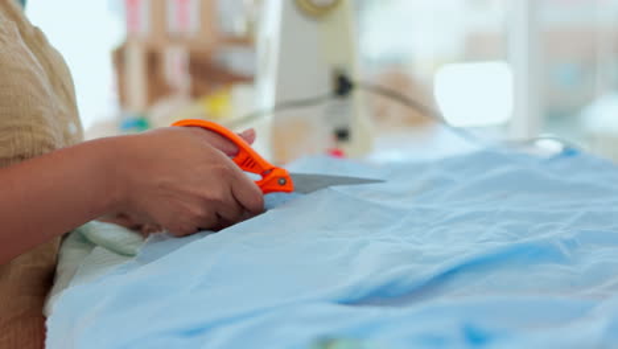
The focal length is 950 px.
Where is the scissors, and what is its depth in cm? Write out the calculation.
Location: (272, 172)
Edge pixels: (172, 124), (380, 180)
Apparent span = sqrt((380 - 172)^2 + (180 - 124)^2) = 215 px
Physical span: about 19.0 cm
Depth = focal length * physical span / apparent span = 950 * 19.0 / 215 = 84.0 cm
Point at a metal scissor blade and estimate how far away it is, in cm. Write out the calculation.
Location: (324, 181)
Edge pixels: (293, 181), (382, 180)
Apparent span = sqrt((382 - 293)^2 + (181 - 180)^2) = 89 px
Physical span: about 8.0 cm
Depth = focal length * physical span / apparent span = 950 * 8.0 / 89 = 85.4 cm
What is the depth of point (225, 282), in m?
0.664
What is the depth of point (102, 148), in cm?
72.9
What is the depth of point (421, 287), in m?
0.658
